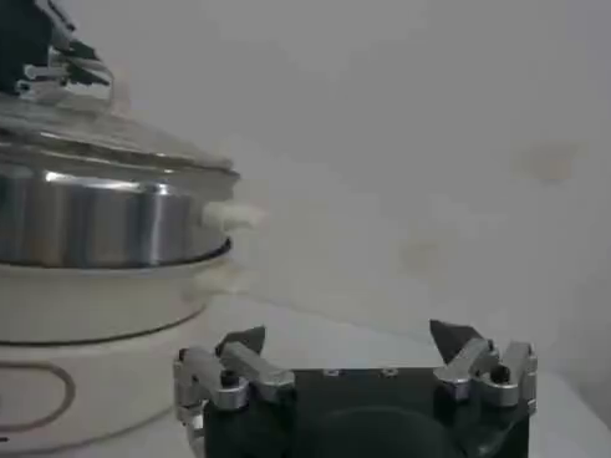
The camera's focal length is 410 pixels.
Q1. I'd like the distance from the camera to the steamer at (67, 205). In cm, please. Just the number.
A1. 27.1

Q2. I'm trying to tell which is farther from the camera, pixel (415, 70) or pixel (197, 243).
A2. pixel (415, 70)

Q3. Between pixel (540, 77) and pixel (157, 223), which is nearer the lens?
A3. pixel (157, 223)

